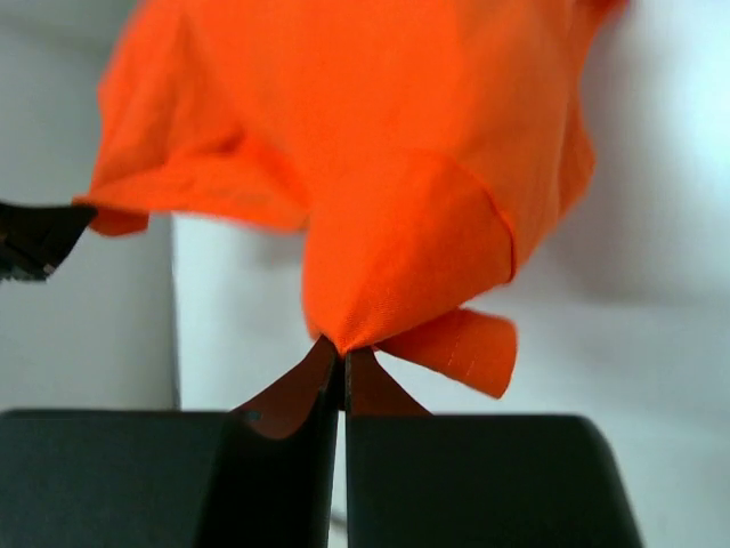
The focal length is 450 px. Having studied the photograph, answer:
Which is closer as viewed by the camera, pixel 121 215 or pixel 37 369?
pixel 121 215

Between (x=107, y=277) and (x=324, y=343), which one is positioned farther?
(x=107, y=277)

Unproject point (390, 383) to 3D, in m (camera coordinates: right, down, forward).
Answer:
(0.005, 0.021, 0.092)

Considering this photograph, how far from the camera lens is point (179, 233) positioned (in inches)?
32.09

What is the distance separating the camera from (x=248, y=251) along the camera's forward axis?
0.658m

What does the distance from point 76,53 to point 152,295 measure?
0.458 m

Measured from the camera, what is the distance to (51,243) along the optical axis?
0.405m

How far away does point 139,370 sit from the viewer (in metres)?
0.904

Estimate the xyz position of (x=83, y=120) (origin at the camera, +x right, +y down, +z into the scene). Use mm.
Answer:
(-509, -290, 798)

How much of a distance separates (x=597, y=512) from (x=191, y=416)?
29 mm

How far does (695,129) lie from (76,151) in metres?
0.902

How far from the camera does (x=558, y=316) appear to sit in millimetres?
356

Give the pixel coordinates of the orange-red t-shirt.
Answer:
[376, 147]

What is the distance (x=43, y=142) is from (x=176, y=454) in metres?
0.938

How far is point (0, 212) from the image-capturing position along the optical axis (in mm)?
379

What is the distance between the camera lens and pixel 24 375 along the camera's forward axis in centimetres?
75.9

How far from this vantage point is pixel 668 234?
0.991ft

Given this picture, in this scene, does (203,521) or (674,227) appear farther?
(674,227)
